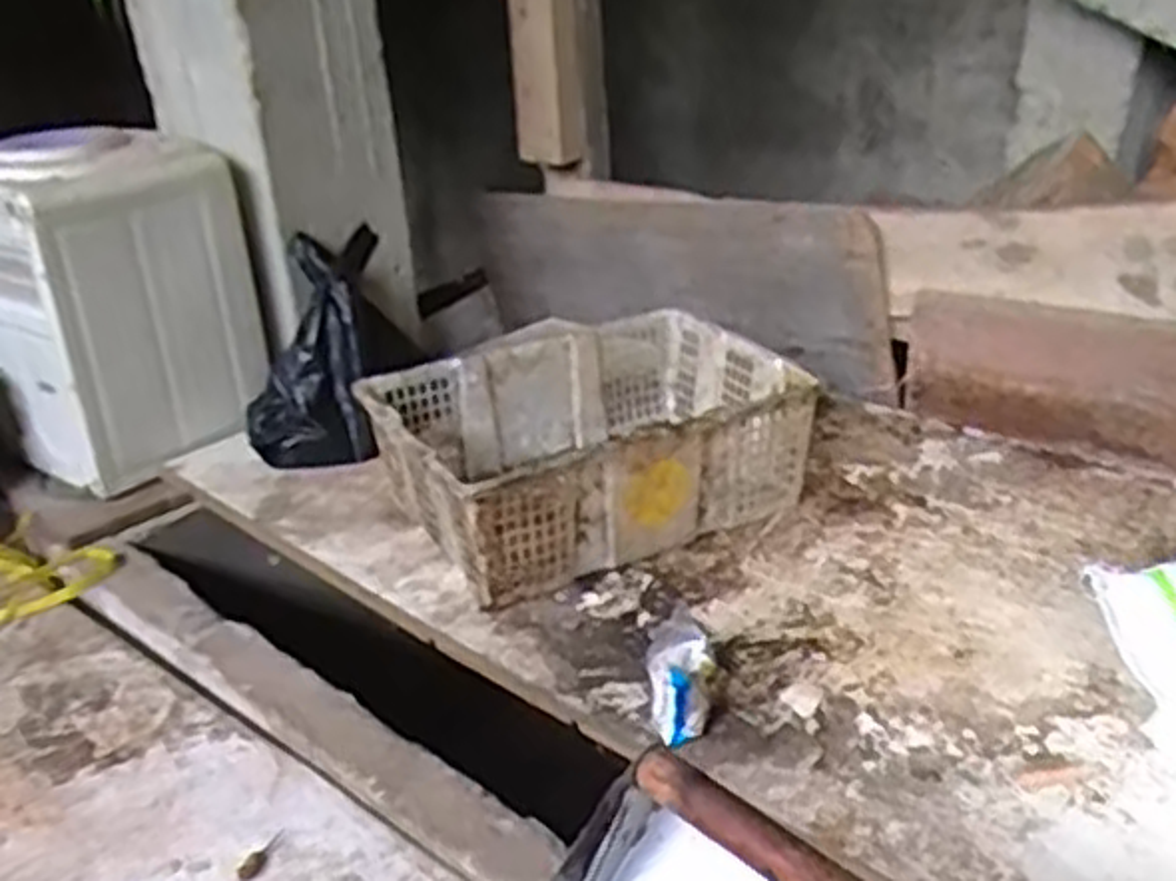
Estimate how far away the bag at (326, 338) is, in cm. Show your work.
Endpoints: (303, 232), (300, 468)
True span ≈ 32.6 cm
Apparent span = √((303 - 300)² + (468 - 232)²) = 236 px
Focal length ≈ 1150 px
Distance = focal length · true span / apparent span = 1150 · 32.6 / 236 = 158.9 cm
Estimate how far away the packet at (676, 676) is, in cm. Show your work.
Endpoints: (677, 606), (690, 741)
True span ≈ 12.6 cm
Apparent span = √((690 - 677)² + (741 - 606)²) = 136 px
Distance = focal length · true span / apparent span = 1150 · 12.6 / 136 = 106.5 cm
